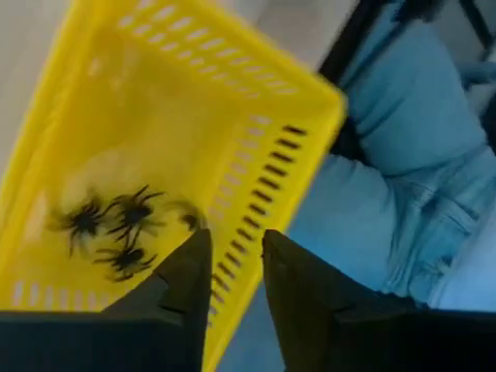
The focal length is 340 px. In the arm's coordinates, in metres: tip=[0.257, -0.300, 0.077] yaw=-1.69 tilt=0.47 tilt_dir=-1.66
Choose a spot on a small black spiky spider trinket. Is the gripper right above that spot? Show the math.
Small black spiky spider trinket: pixel (80, 221)
Where the gripper would land: (159, 179)
Offset right in the image: about -0.042 m
Offset up in the image: about -0.017 m
Image right, in the arm's axes = (cos(yaw), sin(yaw)) = (cos(-1.69), sin(-1.69)) = (-0.119, -0.993)
Image up, in the arm's axes = (-sin(yaw), cos(yaw)) = (0.993, -0.119)
Move = offset right * image right + offset up * image up = -0.042 * (-0.119, -0.993) + (-0.017) * (0.993, -0.119) = (-0.012, 0.044) m
Target = tip + move = (0.257, -0.300) + (-0.012, 0.044) = (0.245, -0.256) m
Distance to move = sqrt((-0.012)^2 + 0.044^2) = 0.046 m
Lined up (within 0.02 m)? 0.046 >= 0.02, so no
